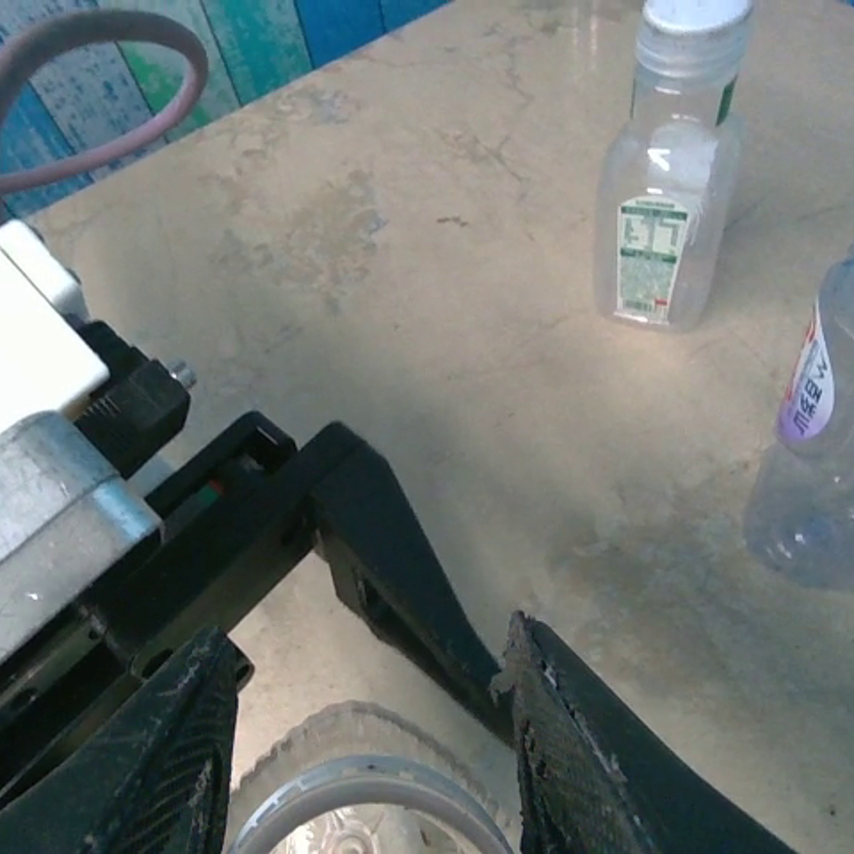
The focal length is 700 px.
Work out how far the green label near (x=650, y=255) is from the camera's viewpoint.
The z-distance from the camera to the green label near (x=650, y=255) is 13.3 inches.
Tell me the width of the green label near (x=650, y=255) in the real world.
The breadth of the green label near (x=650, y=255) is about 1.1 inches.
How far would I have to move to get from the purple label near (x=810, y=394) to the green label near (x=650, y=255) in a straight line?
A straight line from the purple label near (x=810, y=394) to the green label near (x=650, y=255) would be 5.9 inches long.
